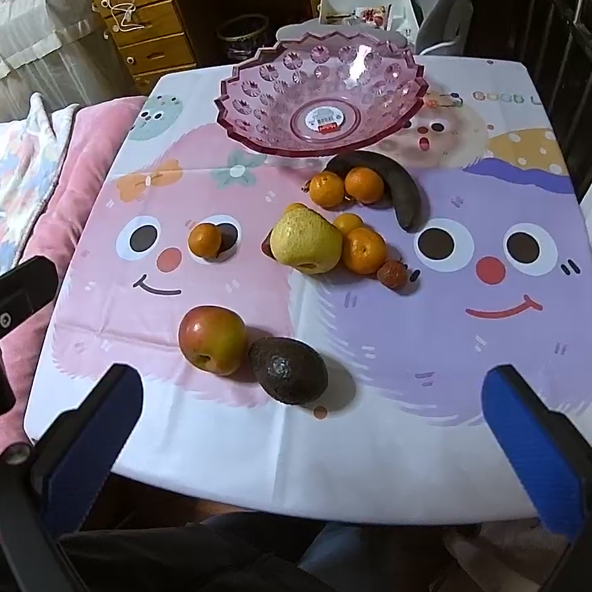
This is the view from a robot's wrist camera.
(1) With a single light equally far from each, which of the apple or the bowl at x=331, y=94 would shade a bigger patch of the surface behind it?
Solution: the bowl
(2) If the apple rested centered on top of the bowl at x=331, y=94, would it hide the bowl at x=331, y=94 from a camera looking straight down?
Solution: no
